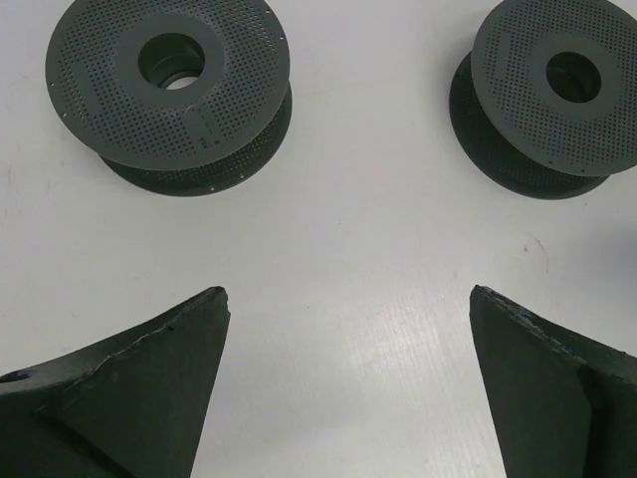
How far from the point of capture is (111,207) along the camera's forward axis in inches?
16.20

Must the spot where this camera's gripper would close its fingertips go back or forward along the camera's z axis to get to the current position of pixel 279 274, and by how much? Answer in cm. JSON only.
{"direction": "forward", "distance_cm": 25.0}

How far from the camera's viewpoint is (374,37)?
18.27 inches

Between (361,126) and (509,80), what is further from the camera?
(361,126)

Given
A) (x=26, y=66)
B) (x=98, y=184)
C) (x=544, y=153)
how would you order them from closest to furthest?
(x=544, y=153) < (x=98, y=184) < (x=26, y=66)

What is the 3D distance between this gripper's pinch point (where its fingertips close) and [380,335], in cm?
25.2

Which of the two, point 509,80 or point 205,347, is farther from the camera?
point 509,80

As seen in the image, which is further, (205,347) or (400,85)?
(400,85)

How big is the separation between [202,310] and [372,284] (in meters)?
0.287

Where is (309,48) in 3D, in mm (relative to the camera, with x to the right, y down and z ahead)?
(-9, -201, 458)

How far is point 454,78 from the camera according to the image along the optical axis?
1.459 ft

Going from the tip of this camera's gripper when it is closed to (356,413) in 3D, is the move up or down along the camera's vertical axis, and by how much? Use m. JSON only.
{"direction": "down", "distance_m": 0.131}

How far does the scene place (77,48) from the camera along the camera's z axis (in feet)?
1.230

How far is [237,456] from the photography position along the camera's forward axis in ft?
1.185

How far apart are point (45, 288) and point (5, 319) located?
0.126 feet

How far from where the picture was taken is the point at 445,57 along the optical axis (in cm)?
46.0

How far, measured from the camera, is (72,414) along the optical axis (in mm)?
69

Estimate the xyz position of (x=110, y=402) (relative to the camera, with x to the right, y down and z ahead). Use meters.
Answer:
(-0.037, 0.029, 0.080)

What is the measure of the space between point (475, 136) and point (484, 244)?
0.107m

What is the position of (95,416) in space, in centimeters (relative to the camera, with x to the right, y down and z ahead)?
(-3.7, 3.0, 7.5)

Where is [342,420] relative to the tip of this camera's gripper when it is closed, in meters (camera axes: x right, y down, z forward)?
(0.010, 0.136, 0.220)

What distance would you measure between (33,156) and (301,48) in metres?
0.278

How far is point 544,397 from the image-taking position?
0.283 ft

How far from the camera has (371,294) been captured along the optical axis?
396 millimetres

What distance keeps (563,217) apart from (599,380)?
1.337ft

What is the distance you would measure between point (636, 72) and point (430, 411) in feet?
1.228

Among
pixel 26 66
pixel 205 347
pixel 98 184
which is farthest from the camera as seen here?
pixel 26 66
